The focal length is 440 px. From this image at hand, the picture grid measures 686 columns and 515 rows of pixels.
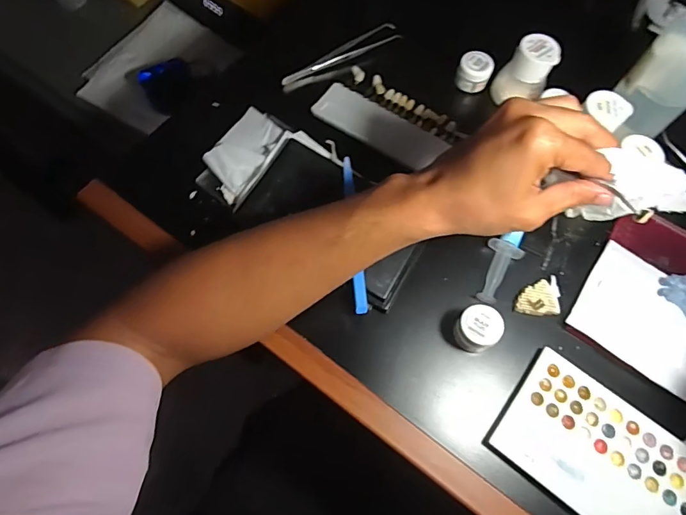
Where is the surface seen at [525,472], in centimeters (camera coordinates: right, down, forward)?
(13.5, 15.9, 32.9)

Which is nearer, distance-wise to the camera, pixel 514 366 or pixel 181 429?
pixel 514 366

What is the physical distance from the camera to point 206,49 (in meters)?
0.700

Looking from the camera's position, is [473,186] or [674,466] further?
[674,466]

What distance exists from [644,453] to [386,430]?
19.3cm

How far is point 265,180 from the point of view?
0.399 meters

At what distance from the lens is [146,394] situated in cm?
27.9

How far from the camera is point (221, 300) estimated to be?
12.01 inches

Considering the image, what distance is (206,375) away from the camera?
57.7 centimetres

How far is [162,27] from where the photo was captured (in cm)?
71.9

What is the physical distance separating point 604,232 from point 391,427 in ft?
0.883

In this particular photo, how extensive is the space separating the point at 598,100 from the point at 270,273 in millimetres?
327

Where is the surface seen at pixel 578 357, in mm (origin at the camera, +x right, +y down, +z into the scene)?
(194, 82, 366)

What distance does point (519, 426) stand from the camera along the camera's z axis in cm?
33.8

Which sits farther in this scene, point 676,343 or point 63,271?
point 63,271

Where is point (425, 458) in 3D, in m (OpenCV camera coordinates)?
(0.063, 0.152, 0.336)

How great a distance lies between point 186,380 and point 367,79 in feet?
1.388

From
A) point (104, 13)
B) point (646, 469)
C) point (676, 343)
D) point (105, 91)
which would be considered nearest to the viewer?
point (646, 469)

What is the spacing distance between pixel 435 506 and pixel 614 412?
22.7cm

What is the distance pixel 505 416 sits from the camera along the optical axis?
342 mm

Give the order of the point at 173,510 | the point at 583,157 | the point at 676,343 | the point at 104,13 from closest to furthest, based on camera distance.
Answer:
the point at 583,157, the point at 676,343, the point at 173,510, the point at 104,13

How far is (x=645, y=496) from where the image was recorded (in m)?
0.324

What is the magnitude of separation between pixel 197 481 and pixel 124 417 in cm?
34.9
